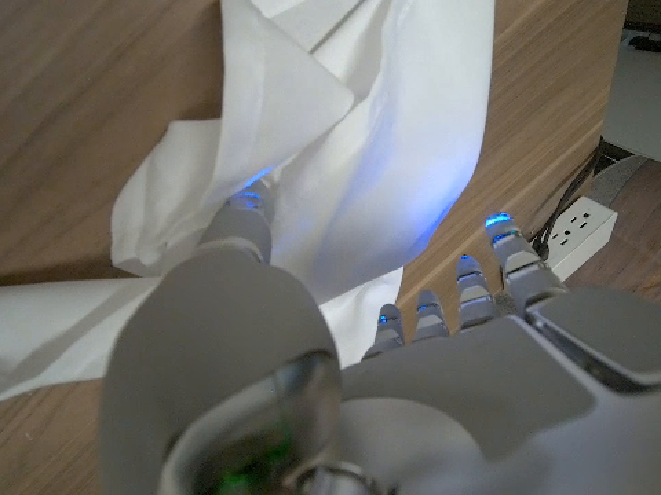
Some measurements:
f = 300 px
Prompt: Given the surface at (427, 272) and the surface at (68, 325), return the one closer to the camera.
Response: the surface at (68, 325)

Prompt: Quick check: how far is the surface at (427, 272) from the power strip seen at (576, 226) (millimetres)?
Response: 214 millimeters

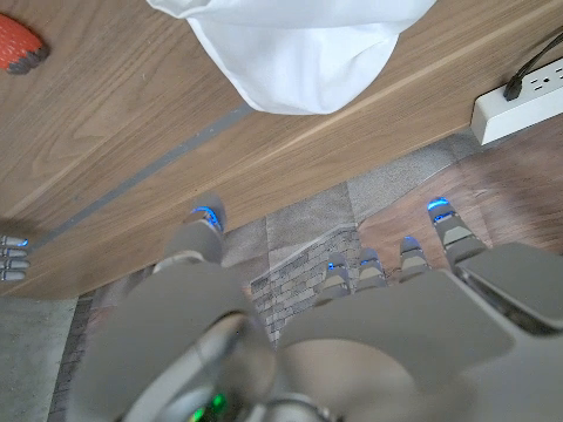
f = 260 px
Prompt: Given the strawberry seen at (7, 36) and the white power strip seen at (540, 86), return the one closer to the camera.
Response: the strawberry

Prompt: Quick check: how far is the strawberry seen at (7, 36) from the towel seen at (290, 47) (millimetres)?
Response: 256 millimeters

